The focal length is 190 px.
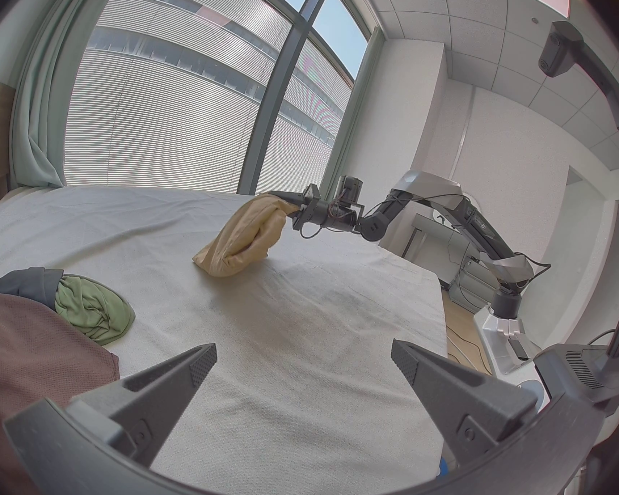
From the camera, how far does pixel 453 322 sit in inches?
61.27

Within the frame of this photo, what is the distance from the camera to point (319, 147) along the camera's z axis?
189.0 centimetres

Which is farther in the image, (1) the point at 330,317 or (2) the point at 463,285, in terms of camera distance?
(2) the point at 463,285

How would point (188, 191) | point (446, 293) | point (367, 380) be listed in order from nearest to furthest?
point (367, 380), point (188, 191), point (446, 293)

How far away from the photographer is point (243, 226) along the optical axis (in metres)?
0.327

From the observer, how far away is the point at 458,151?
1979 millimetres

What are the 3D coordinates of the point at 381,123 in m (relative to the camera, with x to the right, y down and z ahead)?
(0.818, -1.388, 1.816)

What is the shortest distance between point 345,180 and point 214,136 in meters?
1.170

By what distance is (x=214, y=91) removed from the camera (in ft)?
2.998

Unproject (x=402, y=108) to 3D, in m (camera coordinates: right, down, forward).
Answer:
(1.046, -1.549, 1.677)

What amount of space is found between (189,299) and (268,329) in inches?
6.07

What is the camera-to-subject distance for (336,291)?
504mm

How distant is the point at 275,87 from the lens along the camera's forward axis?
1192 millimetres

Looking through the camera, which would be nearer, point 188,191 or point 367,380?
point 367,380

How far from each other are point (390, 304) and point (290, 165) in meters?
1.594

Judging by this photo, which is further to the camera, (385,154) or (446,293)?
(446,293)

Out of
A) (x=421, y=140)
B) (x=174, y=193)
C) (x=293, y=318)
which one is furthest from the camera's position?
(x=421, y=140)

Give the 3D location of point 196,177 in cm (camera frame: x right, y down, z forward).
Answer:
(-77.5, -49.1, 112.4)

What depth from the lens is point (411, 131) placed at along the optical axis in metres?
1.702

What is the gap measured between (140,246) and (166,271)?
0.408 feet

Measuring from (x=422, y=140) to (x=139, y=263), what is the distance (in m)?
2.542

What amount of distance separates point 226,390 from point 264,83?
5.907 feet

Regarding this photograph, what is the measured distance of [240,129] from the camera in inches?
48.50
